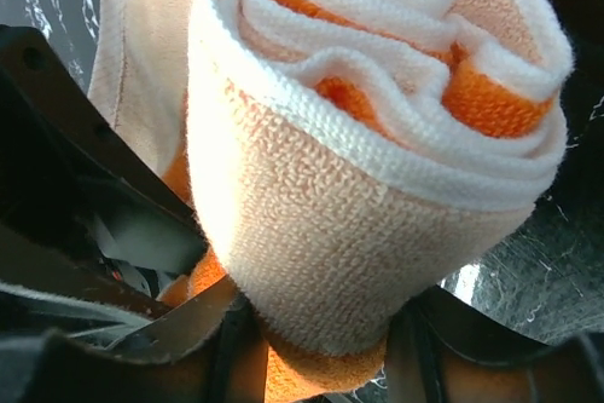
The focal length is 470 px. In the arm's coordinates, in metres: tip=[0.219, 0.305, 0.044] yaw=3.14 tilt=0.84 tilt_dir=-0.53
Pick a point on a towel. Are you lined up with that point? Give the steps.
Towel: pixel (338, 70)
Where the gripper would land if lowered vertically: (393, 211)
Gap right in the image ≈ 0.036 m (as if seen from straight overhead; perspective puts the point's pixel left of the landing spot)
Gap up in the image ≈ 0.068 m
Image right, in the arm's axes = (cos(yaw), sin(yaw)) = (cos(3.14), sin(3.14)) = (-1.000, 0.002)
Image up, in the arm's axes = (-sin(yaw), cos(yaw)) = (-0.002, -1.000)
Move = gap right · image right + gap up · image up = 0.036 · (-1.000, 0.002) + 0.068 · (-0.002, -1.000) = (-0.036, -0.068) m
Target = tip + move = (0.219, 0.305) + (-0.036, -0.068) = (0.183, 0.237) m
Distance to move = √((-0.036)² + (-0.068)²) = 0.077 m
Lined up (within 0.02 m)? 0.077 ≥ 0.02, so no
